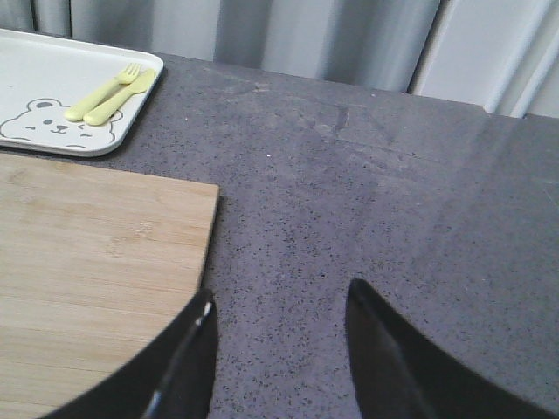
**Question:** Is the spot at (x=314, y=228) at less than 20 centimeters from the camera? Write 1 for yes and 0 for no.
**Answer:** 0

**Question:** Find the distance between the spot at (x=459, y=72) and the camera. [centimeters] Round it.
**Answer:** Looks like 69 centimeters.

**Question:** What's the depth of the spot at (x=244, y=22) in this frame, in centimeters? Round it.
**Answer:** Looks like 68 centimeters.

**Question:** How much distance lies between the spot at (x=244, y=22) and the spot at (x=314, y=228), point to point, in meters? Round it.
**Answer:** Straight line: 0.41 meters.

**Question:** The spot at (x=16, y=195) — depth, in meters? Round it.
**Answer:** I'd say 0.36 meters.

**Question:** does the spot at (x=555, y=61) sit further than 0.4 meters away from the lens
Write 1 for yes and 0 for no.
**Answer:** 1

